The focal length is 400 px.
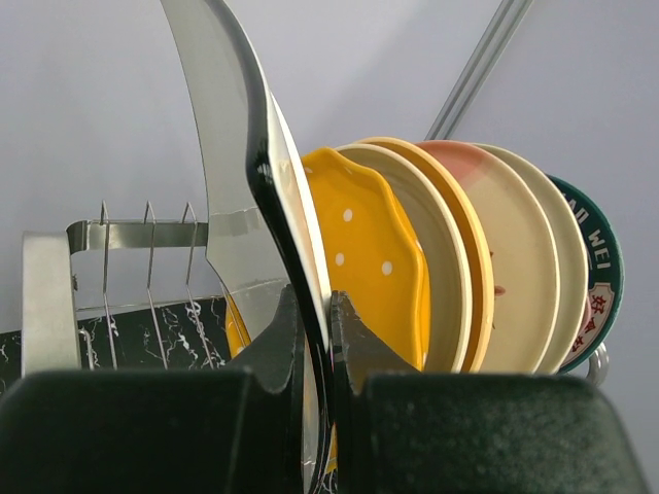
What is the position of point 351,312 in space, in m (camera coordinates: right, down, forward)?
(0.006, 0.018, 0.120)

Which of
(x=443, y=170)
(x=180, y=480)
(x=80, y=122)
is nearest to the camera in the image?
(x=180, y=480)

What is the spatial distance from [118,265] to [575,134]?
70.6 centimetres

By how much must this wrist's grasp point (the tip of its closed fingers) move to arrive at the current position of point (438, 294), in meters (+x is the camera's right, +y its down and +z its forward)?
(0.059, 0.004, 0.066)

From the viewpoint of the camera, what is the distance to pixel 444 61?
0.66 meters

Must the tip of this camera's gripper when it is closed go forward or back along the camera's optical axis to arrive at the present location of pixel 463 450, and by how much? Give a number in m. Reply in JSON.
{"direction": "back", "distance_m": 0.117}

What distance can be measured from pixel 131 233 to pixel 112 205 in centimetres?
25.8

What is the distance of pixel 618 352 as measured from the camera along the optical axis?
0.57 metres

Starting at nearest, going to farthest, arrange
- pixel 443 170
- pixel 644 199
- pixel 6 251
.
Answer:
1. pixel 443 170
2. pixel 6 251
3. pixel 644 199

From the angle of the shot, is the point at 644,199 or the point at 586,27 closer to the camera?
the point at 644,199

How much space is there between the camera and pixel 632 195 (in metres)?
0.54

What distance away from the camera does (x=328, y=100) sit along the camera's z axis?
23.23 inches

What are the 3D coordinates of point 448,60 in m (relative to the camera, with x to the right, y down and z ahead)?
(0.195, -0.317, 0.663)

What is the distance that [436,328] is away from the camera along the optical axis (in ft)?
0.70

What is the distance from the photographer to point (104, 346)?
612 millimetres

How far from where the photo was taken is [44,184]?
0.46 meters

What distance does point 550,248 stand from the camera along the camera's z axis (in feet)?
0.81

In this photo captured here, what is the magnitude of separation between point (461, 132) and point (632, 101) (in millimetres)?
260

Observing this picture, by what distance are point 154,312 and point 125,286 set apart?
74mm

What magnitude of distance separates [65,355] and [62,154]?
37.3 centimetres

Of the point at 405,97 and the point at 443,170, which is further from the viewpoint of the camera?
the point at 405,97

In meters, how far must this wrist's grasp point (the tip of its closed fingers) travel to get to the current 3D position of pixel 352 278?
0.08

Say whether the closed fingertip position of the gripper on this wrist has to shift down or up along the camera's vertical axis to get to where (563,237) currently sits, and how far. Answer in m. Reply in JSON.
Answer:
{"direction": "up", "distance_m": 0.028}

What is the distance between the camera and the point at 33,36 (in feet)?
1.19

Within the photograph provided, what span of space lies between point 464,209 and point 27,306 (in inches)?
8.51

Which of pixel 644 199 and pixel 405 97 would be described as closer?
pixel 644 199

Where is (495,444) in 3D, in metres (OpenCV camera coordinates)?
(0.013, 0.015, 0.030)
